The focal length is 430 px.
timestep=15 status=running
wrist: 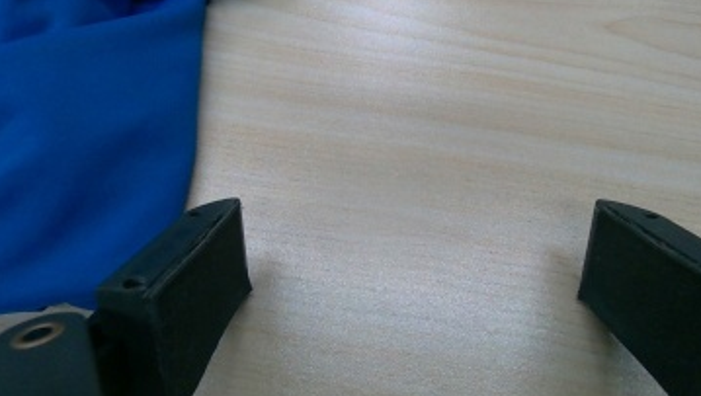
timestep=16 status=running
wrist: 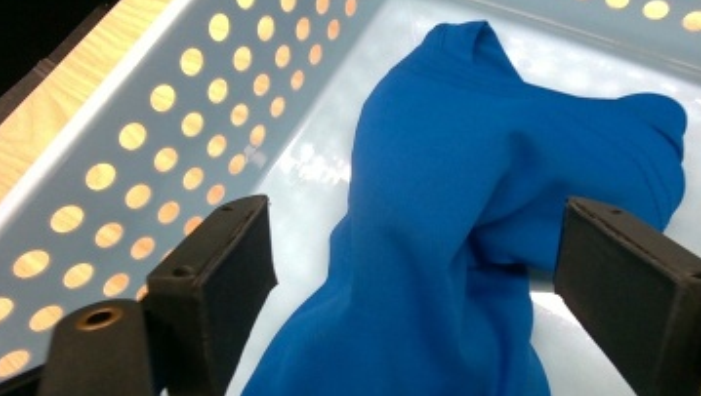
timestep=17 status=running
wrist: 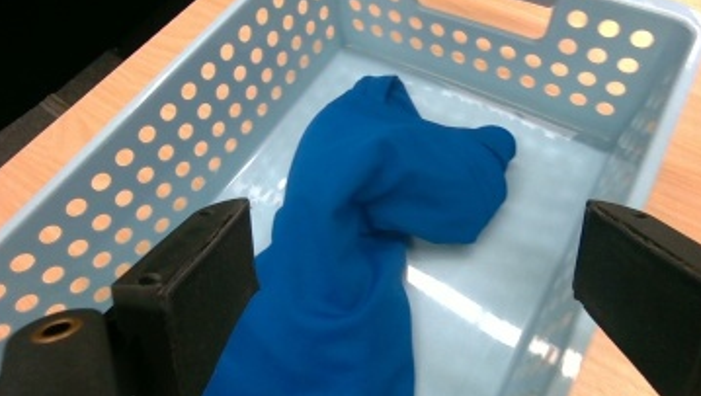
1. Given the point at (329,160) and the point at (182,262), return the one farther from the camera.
the point at (329,160)
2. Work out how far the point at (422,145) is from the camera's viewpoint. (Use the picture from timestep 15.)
12 centimeters
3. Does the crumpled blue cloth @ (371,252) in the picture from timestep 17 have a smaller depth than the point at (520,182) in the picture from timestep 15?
no
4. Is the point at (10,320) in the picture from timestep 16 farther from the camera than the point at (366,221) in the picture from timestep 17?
no
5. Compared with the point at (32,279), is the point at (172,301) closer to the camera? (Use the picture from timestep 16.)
yes
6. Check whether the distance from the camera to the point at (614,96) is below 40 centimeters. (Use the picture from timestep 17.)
yes
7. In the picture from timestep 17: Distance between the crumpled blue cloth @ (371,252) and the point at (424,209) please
3 centimeters
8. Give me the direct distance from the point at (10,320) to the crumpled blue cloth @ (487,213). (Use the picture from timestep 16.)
14 centimeters
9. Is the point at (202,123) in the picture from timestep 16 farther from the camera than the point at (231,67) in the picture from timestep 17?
no
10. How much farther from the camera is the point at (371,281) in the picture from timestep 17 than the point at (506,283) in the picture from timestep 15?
9 centimeters
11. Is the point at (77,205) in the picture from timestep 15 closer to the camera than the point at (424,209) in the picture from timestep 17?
yes
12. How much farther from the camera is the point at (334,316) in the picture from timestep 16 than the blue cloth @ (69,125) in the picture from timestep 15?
2 centimeters
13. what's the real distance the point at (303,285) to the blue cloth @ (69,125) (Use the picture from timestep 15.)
7 centimeters
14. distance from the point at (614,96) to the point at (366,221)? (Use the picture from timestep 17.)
15 centimeters
